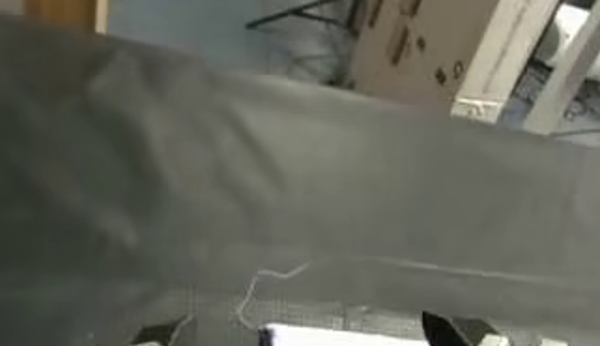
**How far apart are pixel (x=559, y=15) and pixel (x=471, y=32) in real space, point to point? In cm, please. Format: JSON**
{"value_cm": 167}

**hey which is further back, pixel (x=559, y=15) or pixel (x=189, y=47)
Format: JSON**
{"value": "pixel (x=559, y=15)"}

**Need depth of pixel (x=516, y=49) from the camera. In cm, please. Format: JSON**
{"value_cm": 119}

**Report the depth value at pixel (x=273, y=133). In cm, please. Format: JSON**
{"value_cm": 37}

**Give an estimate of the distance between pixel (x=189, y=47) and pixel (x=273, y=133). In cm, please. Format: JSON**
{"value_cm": 179}

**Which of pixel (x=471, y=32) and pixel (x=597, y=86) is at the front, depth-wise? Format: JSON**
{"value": "pixel (x=471, y=32)"}

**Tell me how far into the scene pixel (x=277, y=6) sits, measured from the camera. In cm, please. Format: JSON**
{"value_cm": 253}

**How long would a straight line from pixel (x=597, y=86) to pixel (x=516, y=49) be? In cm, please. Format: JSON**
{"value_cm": 185}

